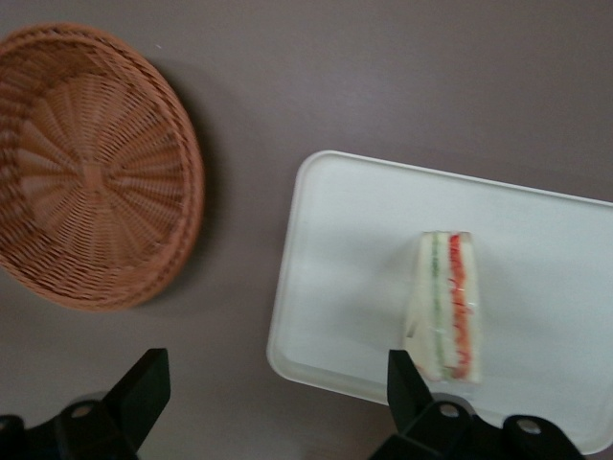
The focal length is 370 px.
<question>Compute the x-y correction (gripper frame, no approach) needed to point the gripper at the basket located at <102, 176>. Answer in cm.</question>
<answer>Left: 22.2 cm and up: 7.4 cm</answer>
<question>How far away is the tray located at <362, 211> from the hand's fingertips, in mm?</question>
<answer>Approximately 249 mm</answer>
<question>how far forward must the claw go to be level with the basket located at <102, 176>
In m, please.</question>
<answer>Approximately 0.277 m</answer>
